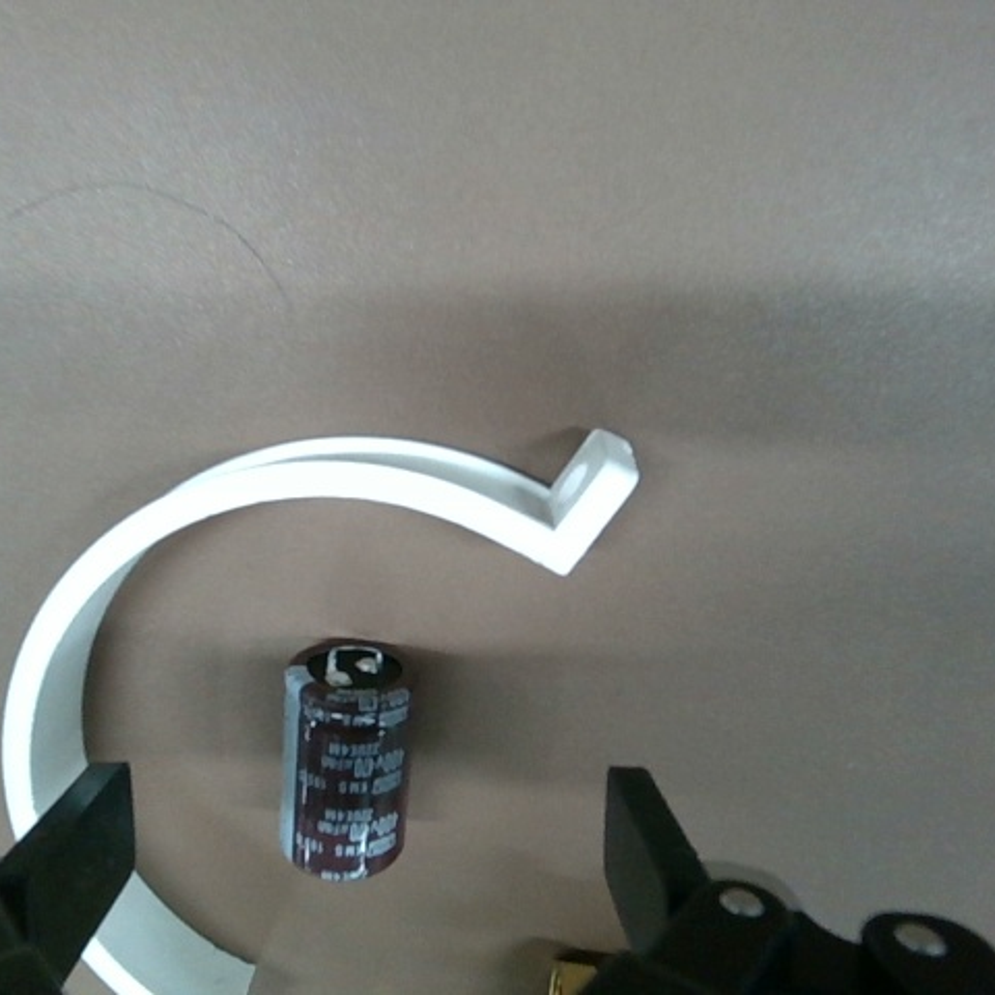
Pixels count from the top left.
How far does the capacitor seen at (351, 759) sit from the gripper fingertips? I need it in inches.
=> It measures 0.4 inches.
